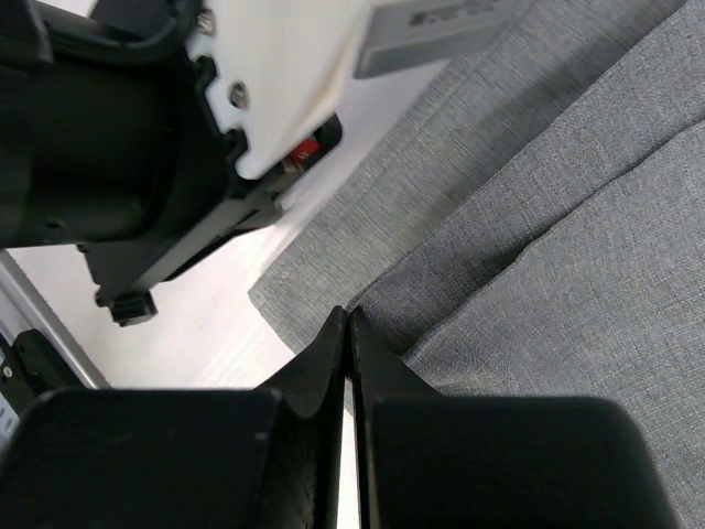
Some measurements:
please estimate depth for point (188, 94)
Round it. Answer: Around 0.10 metres.
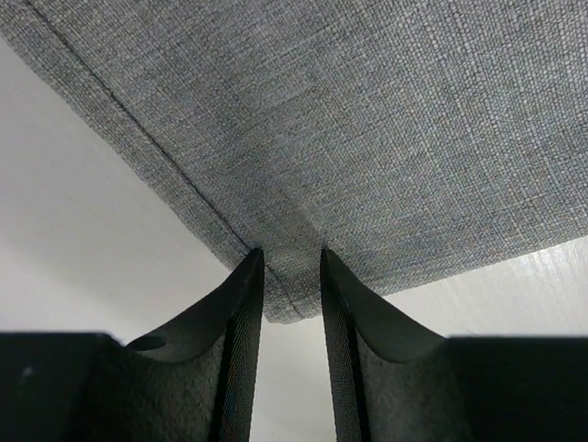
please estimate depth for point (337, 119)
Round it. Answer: Around 0.11 metres.
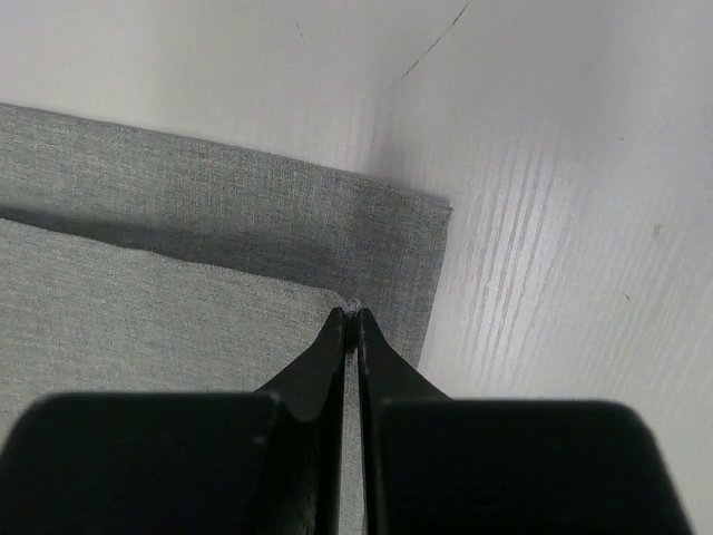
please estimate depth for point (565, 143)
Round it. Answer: Around 0.16 metres.
